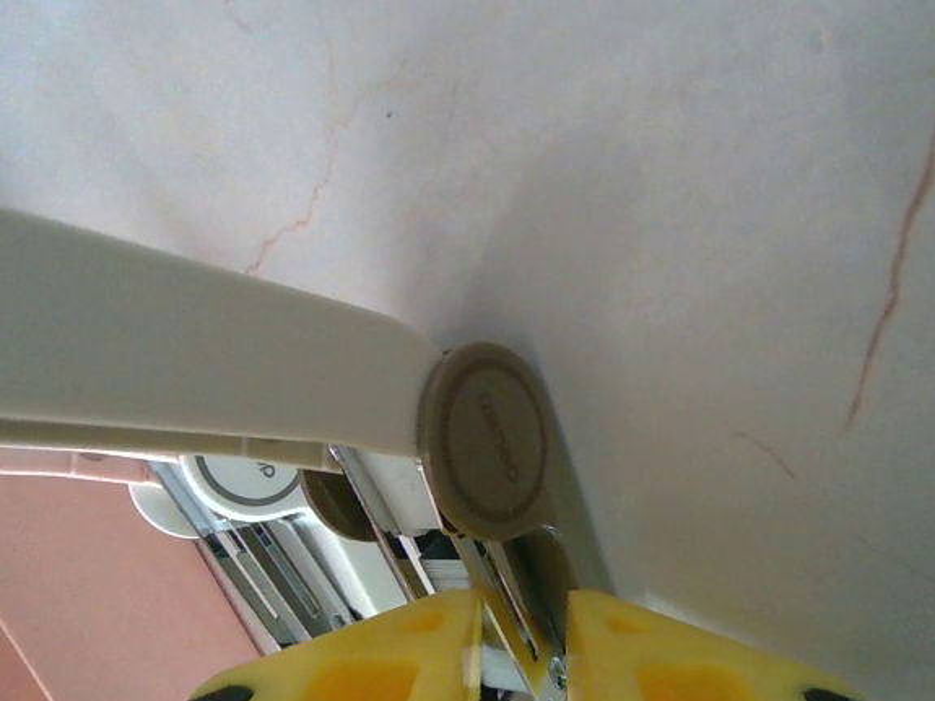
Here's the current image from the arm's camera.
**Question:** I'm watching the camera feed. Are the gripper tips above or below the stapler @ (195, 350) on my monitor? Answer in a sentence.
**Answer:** The gripper tips appear below the stapler @ (195, 350) in the frame.

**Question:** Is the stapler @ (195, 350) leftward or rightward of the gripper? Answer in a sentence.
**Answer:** In the photo, the stapler @ (195, 350) is found to the left of the gripper.

